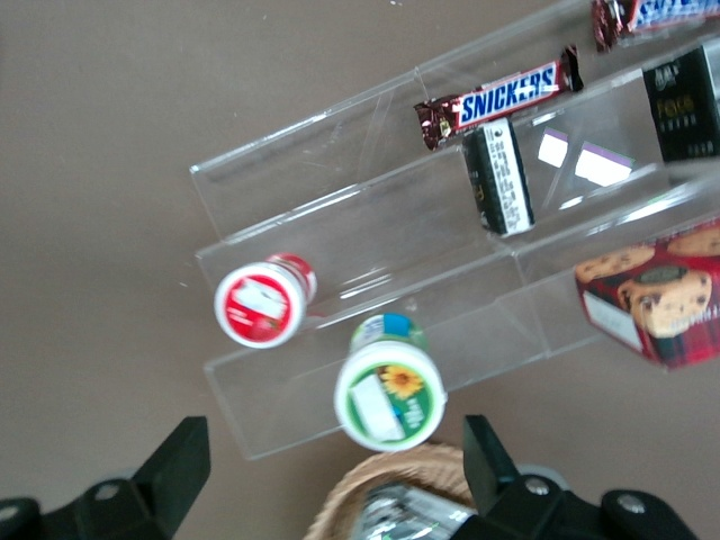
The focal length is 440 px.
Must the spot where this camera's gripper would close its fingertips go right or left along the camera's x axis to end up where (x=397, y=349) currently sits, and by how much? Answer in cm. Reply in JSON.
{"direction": "right", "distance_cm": 2.6}

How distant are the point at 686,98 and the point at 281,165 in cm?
32.9

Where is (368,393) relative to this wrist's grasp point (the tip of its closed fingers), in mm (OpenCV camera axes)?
(11, 8, 61)

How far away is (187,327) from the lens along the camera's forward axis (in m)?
0.46

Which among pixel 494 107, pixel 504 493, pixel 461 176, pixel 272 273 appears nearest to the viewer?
pixel 504 493

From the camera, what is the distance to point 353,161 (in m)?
0.42

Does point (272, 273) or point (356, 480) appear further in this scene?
point (356, 480)

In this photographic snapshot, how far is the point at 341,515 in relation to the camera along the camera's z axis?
0.44m

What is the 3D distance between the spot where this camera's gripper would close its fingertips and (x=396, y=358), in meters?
0.07

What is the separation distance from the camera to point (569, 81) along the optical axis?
36.3 centimetres

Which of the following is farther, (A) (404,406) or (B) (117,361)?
(B) (117,361)

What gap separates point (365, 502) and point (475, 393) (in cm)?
15.6

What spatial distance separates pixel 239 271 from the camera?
0.910 feet

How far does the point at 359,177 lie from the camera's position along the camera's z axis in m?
0.43

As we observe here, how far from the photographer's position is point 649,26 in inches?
14.00

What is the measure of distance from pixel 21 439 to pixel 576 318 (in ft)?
1.95

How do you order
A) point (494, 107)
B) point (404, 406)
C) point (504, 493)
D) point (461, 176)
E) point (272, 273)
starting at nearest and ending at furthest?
point (504, 493), point (404, 406), point (272, 273), point (494, 107), point (461, 176)

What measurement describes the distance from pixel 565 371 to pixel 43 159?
583 millimetres

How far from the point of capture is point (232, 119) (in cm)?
42.5

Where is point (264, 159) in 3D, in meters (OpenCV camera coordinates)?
(-0.099, -0.111, 0.429)

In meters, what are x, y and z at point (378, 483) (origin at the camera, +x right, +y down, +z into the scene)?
(0.013, 0.215, 0.436)

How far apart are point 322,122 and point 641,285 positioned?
1.023ft

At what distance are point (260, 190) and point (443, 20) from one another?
0.24 m

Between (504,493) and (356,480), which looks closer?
(504,493)

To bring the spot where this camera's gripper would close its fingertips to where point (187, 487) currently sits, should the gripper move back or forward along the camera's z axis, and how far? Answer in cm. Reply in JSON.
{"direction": "back", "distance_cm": 3.2}

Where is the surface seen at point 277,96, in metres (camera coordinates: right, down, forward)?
(-0.085, -0.170, 0.419)

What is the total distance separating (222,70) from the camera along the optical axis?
41.8 centimetres
